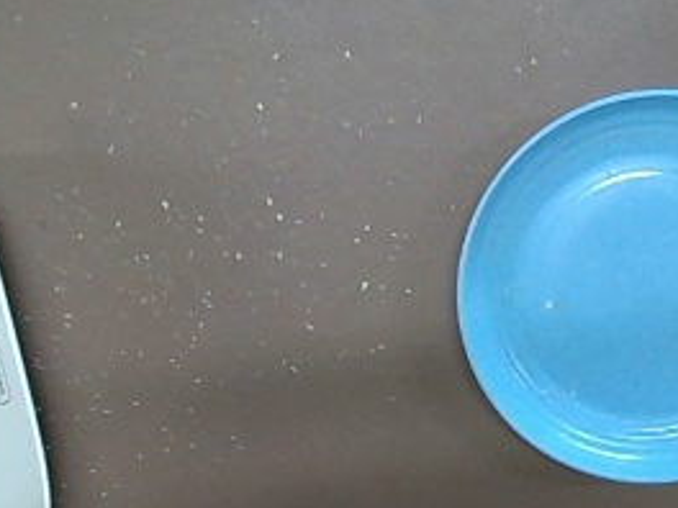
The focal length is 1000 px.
Query: I'd like the distance from the camera to the spot at (50, 355). (Unit: meters) Roughly is fine.
Result: 0.54
Query: If I drew a straight line from the spot at (404, 368) to the spot at (50, 355), how long would it be? (Unit: meters) Roughly is fine.
Result: 0.19
Query: what is distance of the spot at (625, 409) to the camera
(Unit: meters) Roughly is fine.
Result: 0.51
Query: what depth is the spot at (204, 245) at
(Unit: meters) Roughly is fine.
Result: 0.53
